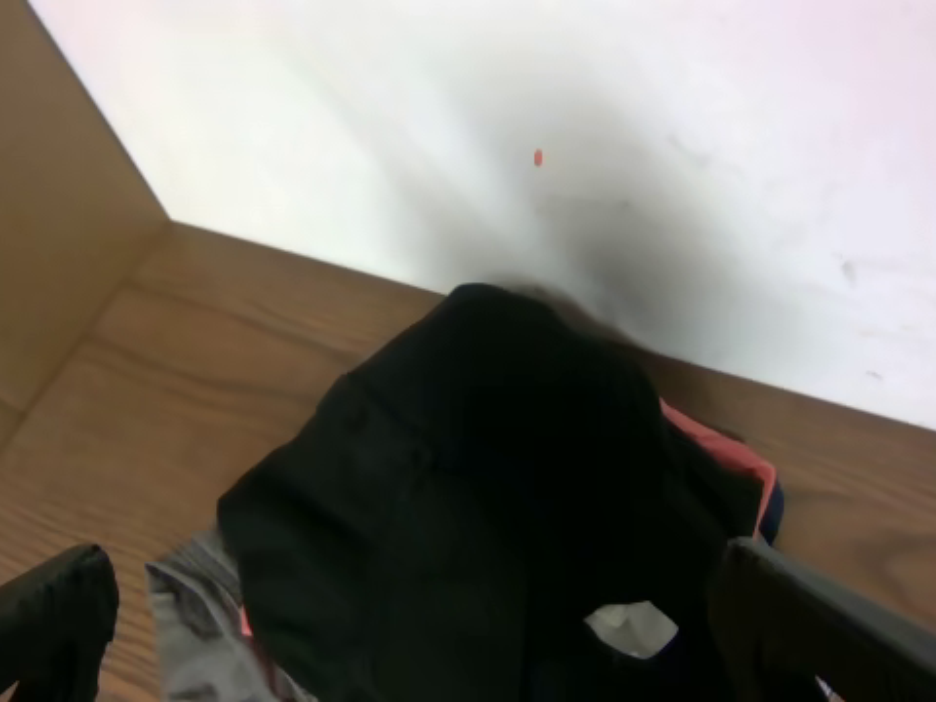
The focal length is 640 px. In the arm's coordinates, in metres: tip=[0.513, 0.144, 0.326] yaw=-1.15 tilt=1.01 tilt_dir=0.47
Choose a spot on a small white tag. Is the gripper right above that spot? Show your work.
Small white tag: pixel (626, 628)
Going straight down, the gripper lands at: (448, 676)
Error right in the picture ≈ 0.076 m
Error up in the picture ≈ 0.020 m
Picture right, in the arm's axes = (cos(yaw), sin(yaw)) = (cos(-1.15), sin(-1.15)) = (0.408, -0.913)
Picture up, in the arm's axes = (-sin(yaw), cos(yaw)) = (0.913, 0.408)
Move = error right * picture right + error up * picture up = 0.076 * (0.408, -0.913) + 0.020 * (0.913, 0.408) = (0.049, -0.061) m
Goal = tip + move = (0.513, 0.144) + (0.049, -0.061) = (0.562, 0.083) m
Distance to move = sqrt(0.049^2 + (-0.061)^2) = 0.078 m
Lined up (within 0.02 m)? 0.078 >= 0.02, so no
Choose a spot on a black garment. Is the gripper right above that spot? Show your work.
Black garment: pixel (467, 468)
Going straight down, the gripper lands at: (448, 676)
Error right in the picture ≈ 0.010 m
Error up in the picture ≈ 0.088 m
Picture right, in the arm's axes = (cos(yaw), sin(yaw)) = (cos(-1.15), sin(-1.15)) = (0.408, -0.913)
Picture up, in the arm's axes = (-sin(yaw), cos(yaw)) = (0.913, 0.408)
Move = error right * picture right + error up * picture up = 0.010 * (0.408, -0.913) + 0.088 * (0.913, 0.408) = (0.084, 0.027) m
Goal = tip + move = (0.513, 0.144) + (0.084, 0.027) = (0.597, 0.171) m
Distance to move = sqrt(0.084^2 + 0.027^2) = 0.088 m
Lined up (within 0.02 m)? 0.088 >= 0.02, so no
